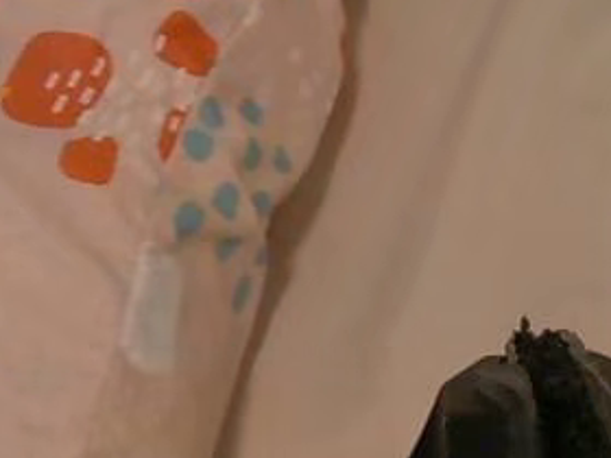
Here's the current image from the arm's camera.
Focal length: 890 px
[request] Tell me the distance from the viewpoint to the surface at [219, 223]. Report lengths in centimetres. Round it.
[reply] 35 centimetres
[request] Distance between the surface at [193, 203] and the surface at [121, 186] please
Report lengths in centimetres. Round it.
[reply] 3 centimetres
[request] Camera distance of the surface at [121, 186]? Report lengths in centimetres. Round it.
[reply] 33 centimetres
[request] The surface at [269, 317] is how far from the camera? Report lengths in centimetres. Round it.
[reply] 42 centimetres
[request] If I drew a straight line from the surface at [219, 223] to the surface at [596, 402], how long would it be? Report lengths in centimetres. Round it.
[reply] 29 centimetres
[request] How far is the surface at [332, 77] from the surface at [269, 317]? Report lengths in centimetres. Round it.
[reply] 13 centimetres
[request] I want the one farther from the camera, the surface at [193, 203] or the surface at [332, 77].
[reply] the surface at [332, 77]
[request] I want to know how far the surface at [596, 402] is from the camera. Report lengths in centimetres. Round it.
[reply] 8 centimetres
